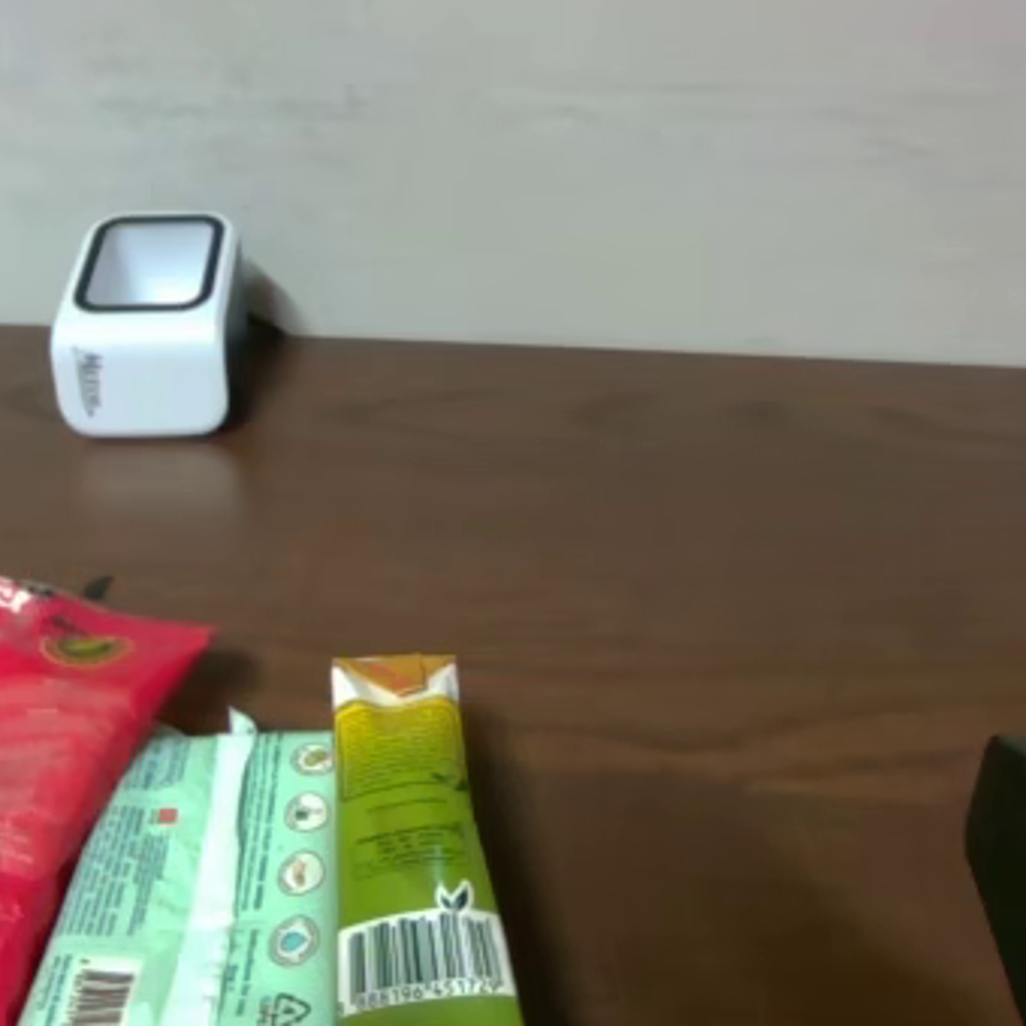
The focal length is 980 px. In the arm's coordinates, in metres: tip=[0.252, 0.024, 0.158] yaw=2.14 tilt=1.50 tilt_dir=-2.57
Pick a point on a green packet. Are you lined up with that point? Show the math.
Green packet: at (423, 970)
Where the gripper would land, going straight down: below the image
Gap right in the image ~ -0.009 m
Gap up in the image ~ 0.059 m
Image right, in the arm's axes = (cos(yaw), sin(yaw)) = (cos(2.14), sin(2.14)) = (-0.539, 0.842)
Image up, in the arm's axes = (-sin(yaw), cos(yaw)) = (-0.842, -0.539)
Move = gap right * image right + gap up * image up = -0.009 * (-0.539, 0.842) + 0.059 * (-0.842, -0.539) = (-0.045, -0.039) m
Target = tip + move = (0.252, 0.024) + (-0.045, -0.039) = (0.207, -0.015) m
Distance to move = sqrt((-0.045)**2 + (-0.039)**2) = 0.060 m
Lined up (within 0.02 m)? 0.060 >= 0.02, so no
